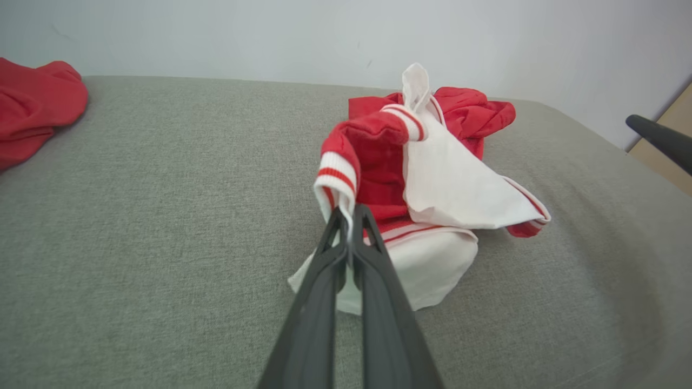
### How far from the camera would you say the point at (92, 18) is? Reply in plain English.
The estimated depth of the point at (92, 18) from the camera is 0.426 m.

### For my depth test, please say which of the point at (207, 323) and the point at (601, 253) is the farther object. Reply in plain English.
Depth comparison of the point at (207, 323) and the point at (601, 253): the farther is the point at (601, 253).

### how far is the point at (92, 18) from the point at (207, 323) in real life
Reply in plain English.
In the real scene, the point at (207, 323) and the point at (92, 18) are separated by 0.606 m, point to point.

### Looking at this photo, is the point at (120, 229) farther from the camera than the point at (127, 131)? True or false?
False.

### Depth of the point at (55, 165) from the viewer? Reply in plain English.
Along the camera's viewing axis, the point at (55, 165) is 0.209 m out.

### Tell me how far into the scene the point at (440, 156) sits, measured from the camera. Reply in plain English.
The range from the camera to the point at (440, 156) is 0.192 m.

### How far apart are the point at (601, 253) and the point at (120, 229) in real space, point to point? Reply in plain English.
A string stretched from the point at (601, 253) to the point at (120, 229) would measure 0.436 m.

